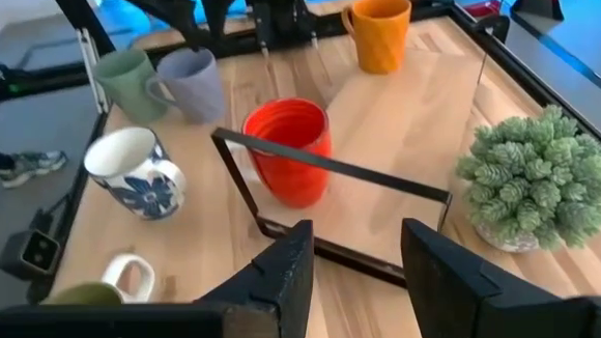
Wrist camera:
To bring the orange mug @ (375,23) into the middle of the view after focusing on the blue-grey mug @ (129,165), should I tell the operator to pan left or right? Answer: right
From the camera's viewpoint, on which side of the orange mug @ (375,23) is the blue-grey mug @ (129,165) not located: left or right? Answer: right
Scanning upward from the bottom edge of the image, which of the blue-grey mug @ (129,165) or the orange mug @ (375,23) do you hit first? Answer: the blue-grey mug
